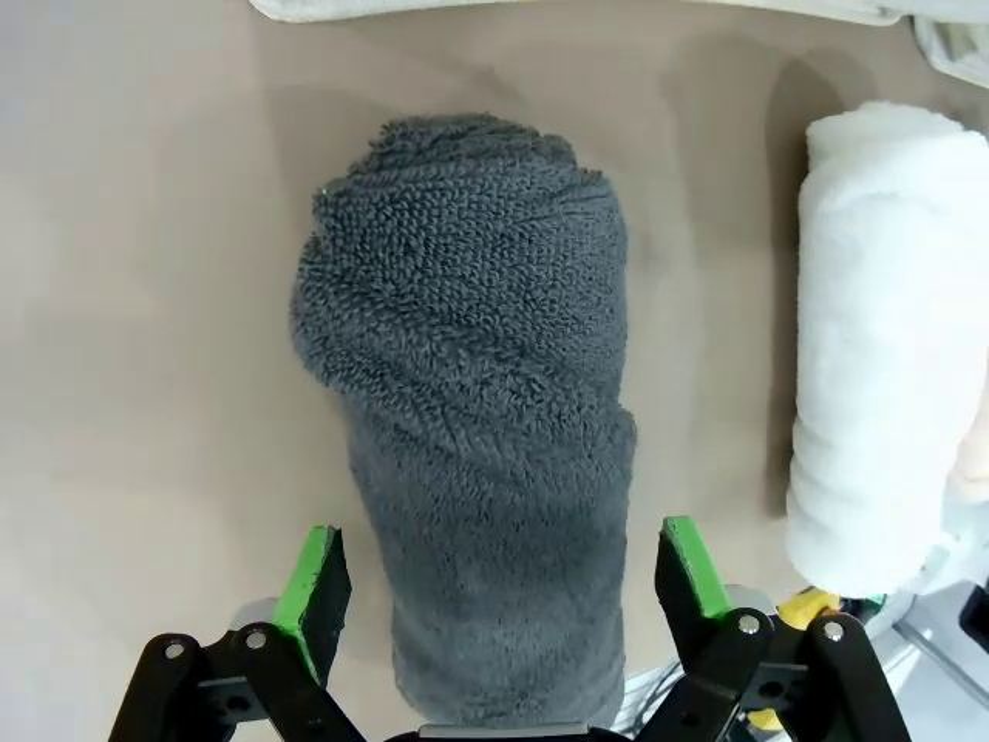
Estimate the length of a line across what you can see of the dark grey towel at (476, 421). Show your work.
Physical size ≈ 6.3 cm
Opposite edges: (347, 428), (631, 414)
Apparent size = sqrt((631 - 347)^2 + (428 - 414)^2) = 284 px
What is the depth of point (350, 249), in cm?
10.5
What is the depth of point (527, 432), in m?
0.11
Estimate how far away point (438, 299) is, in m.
0.10
